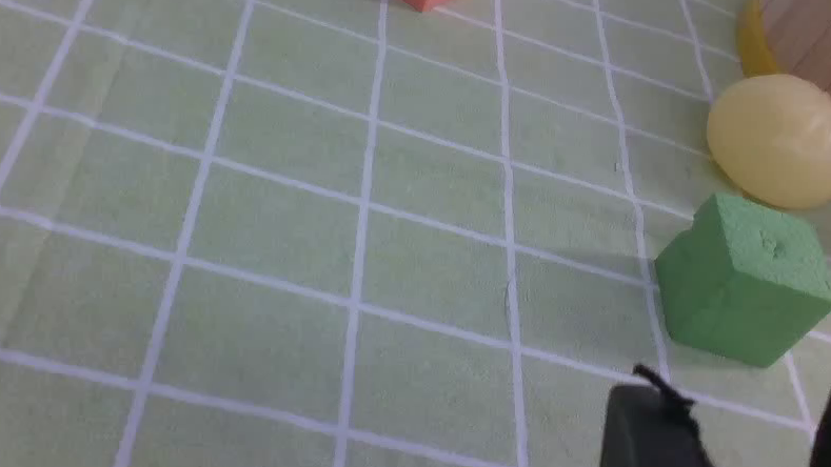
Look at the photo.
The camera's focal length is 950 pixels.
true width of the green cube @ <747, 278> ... 5.1 centimeters
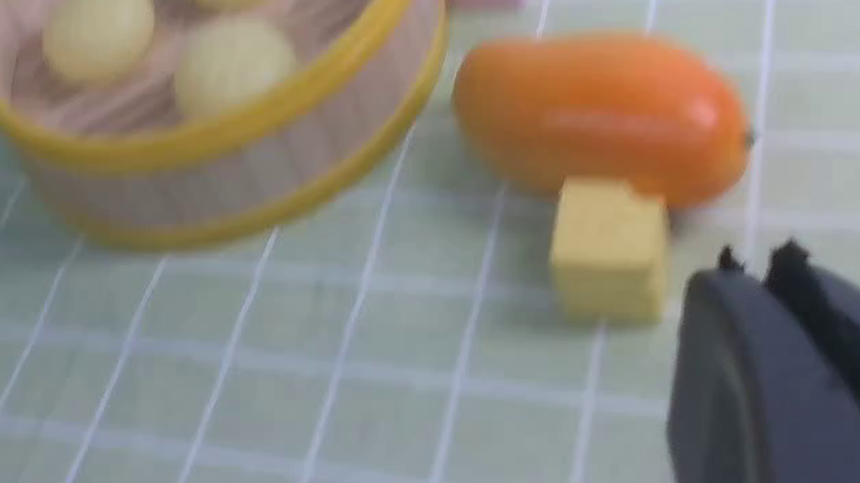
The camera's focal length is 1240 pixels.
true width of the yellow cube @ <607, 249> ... 3.8 centimeters
